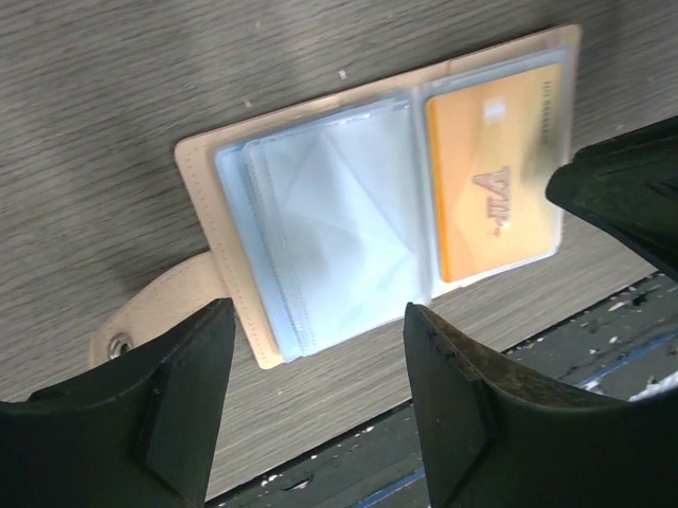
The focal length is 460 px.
Is the spot at 161,55 at a shallower depth than the spot at 313,150? True or false?

true

What's the distance to the spot at 17,212 from the camera position in inches? Number only.

5.5

What's the 3D distance the spot at 307,464 to the spot at 585,227 in inches? Number only.

7.6

